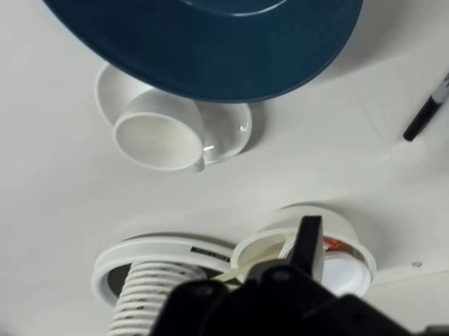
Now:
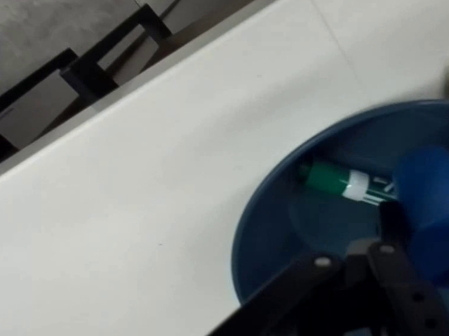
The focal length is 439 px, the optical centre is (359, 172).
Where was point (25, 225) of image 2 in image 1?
out of view
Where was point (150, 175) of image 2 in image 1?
out of view
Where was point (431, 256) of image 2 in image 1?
moved
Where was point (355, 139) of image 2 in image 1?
out of view
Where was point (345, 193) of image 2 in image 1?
out of view
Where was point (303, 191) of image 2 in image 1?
out of view
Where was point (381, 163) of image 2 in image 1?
out of view
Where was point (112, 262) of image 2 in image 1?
out of view
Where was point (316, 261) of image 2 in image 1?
on the gripper
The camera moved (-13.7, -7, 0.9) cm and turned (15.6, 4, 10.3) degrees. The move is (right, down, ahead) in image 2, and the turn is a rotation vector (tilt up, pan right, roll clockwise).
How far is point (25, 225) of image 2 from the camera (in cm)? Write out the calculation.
Same point in image 1: out of view, so can't triangulate
Depth by eye ≈ 25.4 cm
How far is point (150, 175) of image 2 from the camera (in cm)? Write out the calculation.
Same point in image 1: out of view, so can't triangulate
Depth by eye ≈ 24.9 cm
